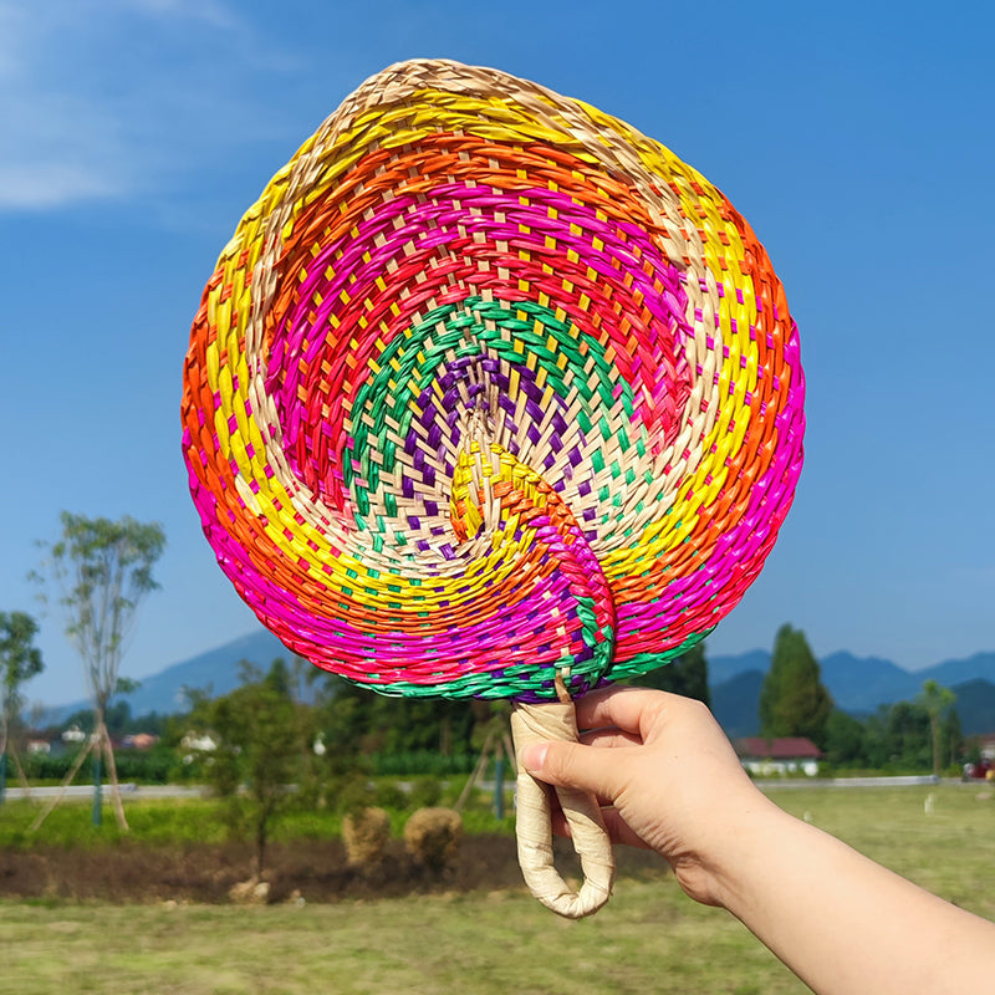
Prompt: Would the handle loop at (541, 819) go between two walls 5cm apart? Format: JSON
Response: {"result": true}

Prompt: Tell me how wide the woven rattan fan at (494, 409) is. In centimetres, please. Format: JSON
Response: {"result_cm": 29.6}

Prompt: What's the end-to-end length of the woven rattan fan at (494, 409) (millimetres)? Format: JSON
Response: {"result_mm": 416}

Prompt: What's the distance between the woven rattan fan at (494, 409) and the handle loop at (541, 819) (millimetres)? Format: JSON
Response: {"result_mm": 202}

